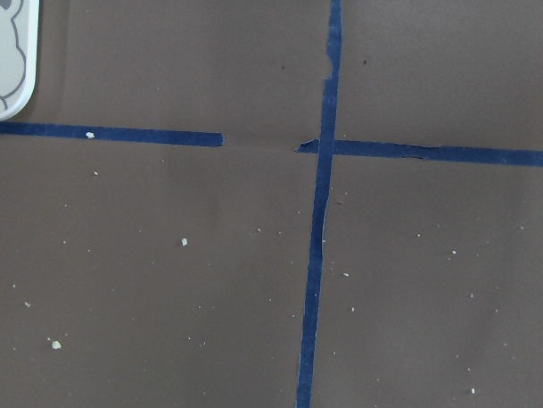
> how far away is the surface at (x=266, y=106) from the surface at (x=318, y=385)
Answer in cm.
about 19.4 cm
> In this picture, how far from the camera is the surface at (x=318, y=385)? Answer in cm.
about 28.2 cm
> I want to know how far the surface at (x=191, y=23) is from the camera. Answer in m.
about 0.291 m
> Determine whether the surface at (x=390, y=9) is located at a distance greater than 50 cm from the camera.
nope
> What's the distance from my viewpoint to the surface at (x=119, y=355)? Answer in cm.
about 30.4 cm
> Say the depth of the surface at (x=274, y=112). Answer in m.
about 0.283 m
